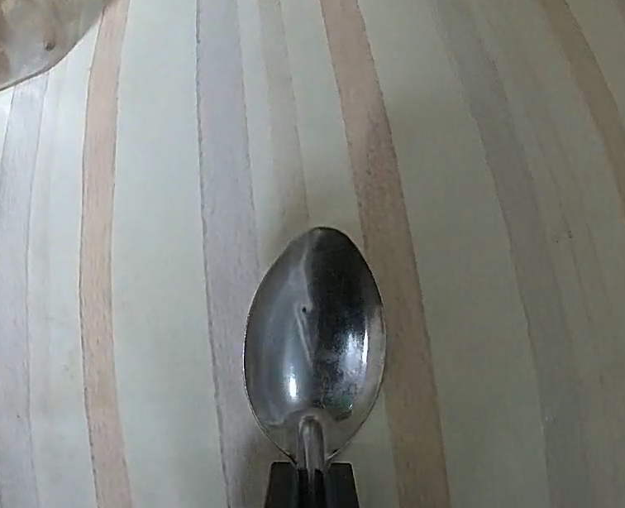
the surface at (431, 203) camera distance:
0.145 metres
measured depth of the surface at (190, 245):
0.148 metres
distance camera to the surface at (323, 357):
0.123 metres
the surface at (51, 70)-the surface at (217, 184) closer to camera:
The surface at (217, 184)
